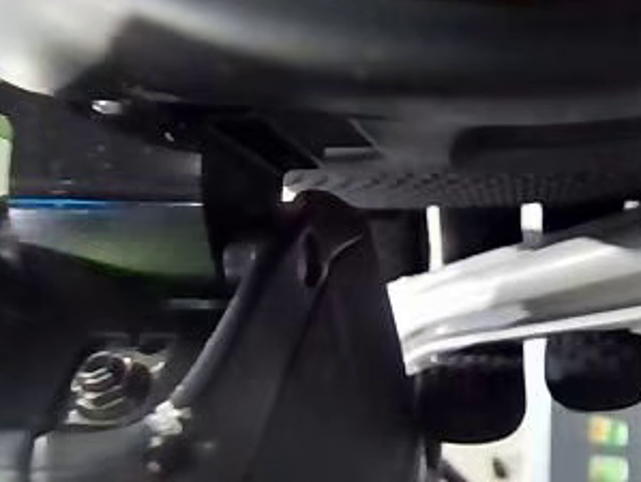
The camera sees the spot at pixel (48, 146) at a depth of 2.7 inches.
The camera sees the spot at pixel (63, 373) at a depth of 2.7 inches.
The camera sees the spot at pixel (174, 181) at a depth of 2.6 inches.
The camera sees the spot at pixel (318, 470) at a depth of 2.8 inches.
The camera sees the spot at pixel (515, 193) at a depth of 3.1 inches.
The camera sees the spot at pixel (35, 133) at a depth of 2.8 inches.
